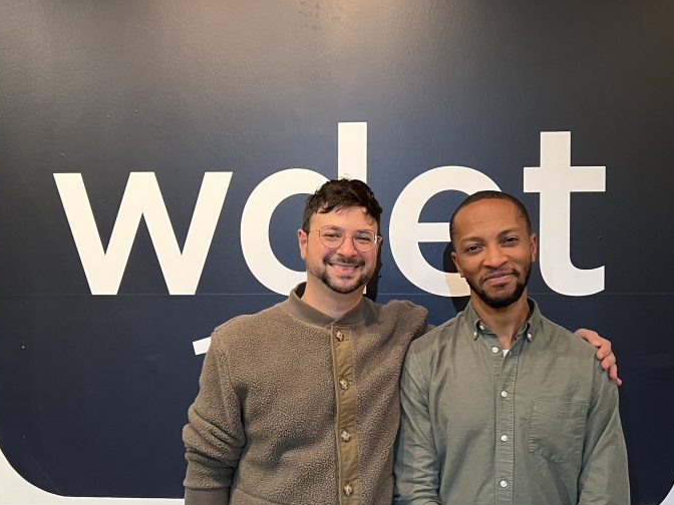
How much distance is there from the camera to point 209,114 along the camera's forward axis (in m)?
1.83

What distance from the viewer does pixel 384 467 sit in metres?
1.33

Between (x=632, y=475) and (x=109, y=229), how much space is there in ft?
5.42

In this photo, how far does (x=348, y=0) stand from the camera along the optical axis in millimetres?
1832

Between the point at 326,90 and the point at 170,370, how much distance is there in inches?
36.5

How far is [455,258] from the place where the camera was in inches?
55.7

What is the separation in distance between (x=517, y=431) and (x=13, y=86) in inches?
65.6

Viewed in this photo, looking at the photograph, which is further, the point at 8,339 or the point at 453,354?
the point at 8,339

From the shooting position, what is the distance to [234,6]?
184 cm

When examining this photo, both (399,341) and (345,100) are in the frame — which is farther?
(345,100)

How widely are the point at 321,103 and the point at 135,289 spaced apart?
29.9 inches

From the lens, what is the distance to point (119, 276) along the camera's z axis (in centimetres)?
182

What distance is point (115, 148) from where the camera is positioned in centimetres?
183

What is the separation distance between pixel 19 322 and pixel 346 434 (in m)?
1.11

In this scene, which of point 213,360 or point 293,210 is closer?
point 213,360

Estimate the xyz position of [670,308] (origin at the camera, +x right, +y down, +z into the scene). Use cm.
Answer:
(93, 16, 183)

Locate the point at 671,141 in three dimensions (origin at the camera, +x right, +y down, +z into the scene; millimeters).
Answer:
(917, -302, 1835)

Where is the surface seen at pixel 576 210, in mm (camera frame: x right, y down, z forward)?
(659, -112, 1816)

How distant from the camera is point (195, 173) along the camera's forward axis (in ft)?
6.00

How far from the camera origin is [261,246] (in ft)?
5.98

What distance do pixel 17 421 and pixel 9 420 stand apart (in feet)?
0.09
